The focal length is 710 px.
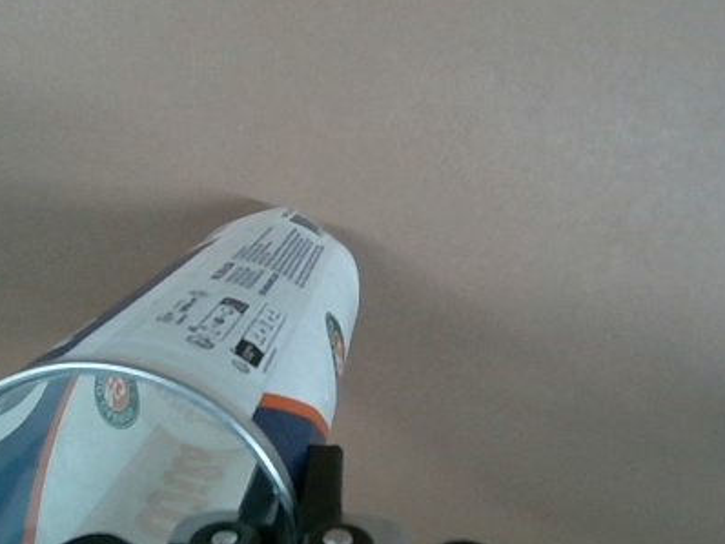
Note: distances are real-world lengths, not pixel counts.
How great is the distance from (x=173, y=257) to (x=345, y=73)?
0.123 meters

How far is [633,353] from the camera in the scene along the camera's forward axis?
1.243 ft

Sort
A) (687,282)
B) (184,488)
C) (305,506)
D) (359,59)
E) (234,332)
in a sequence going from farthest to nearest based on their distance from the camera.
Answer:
(687,282) → (359,59) → (184,488) → (234,332) → (305,506)

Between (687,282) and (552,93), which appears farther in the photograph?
(687,282)

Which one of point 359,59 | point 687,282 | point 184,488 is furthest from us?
point 687,282

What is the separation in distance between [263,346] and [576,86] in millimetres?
244

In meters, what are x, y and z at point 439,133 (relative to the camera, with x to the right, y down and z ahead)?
(0.038, -0.068, 0.347)

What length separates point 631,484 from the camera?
15.52 inches

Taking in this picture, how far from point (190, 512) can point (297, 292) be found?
0.229ft

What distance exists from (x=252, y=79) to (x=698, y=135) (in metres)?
0.226

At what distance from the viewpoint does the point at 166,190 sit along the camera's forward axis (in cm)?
34.1

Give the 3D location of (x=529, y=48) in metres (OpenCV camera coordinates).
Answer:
(0.081, -0.109, 0.342)

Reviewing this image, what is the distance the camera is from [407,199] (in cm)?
35.2

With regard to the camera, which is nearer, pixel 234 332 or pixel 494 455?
pixel 234 332

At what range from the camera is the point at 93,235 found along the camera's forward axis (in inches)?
13.49

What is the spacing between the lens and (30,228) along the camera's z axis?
339 mm

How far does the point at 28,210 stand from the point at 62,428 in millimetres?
189

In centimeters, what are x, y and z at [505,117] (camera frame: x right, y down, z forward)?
(7.0, -7.7, 34.8)

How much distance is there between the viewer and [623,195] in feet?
1.185

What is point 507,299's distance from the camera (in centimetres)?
36.7

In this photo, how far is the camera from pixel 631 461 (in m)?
0.391

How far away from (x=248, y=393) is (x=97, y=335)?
3.6 centimetres
